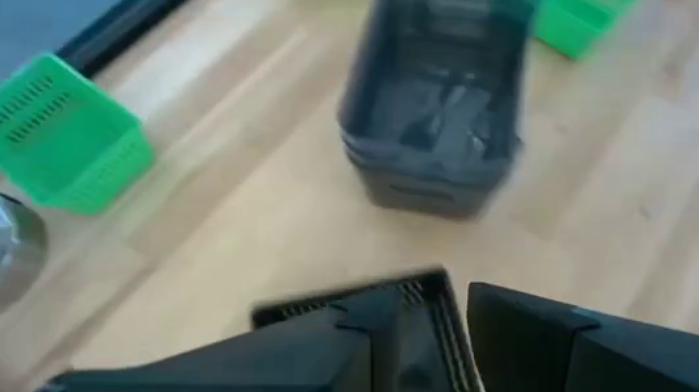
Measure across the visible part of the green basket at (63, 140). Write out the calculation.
Real span ≈ 15.0 cm
Edge pixels: (1, 87), (122, 190)
Span in the image = √((122 - 1)² + (190 - 87)²) = 159 px
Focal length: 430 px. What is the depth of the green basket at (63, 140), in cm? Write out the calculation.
Distance from the camera = focal length · real span / span in the image = 430 · 15.0 / 159 = 40.6 cm
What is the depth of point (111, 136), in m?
0.441
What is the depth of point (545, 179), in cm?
42.6
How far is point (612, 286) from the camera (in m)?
0.386
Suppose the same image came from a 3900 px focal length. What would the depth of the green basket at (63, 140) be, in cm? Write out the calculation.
Distance from the camera = focal length · real span / span in the image = 3900 · 15.0 / 159 = 367.9 cm
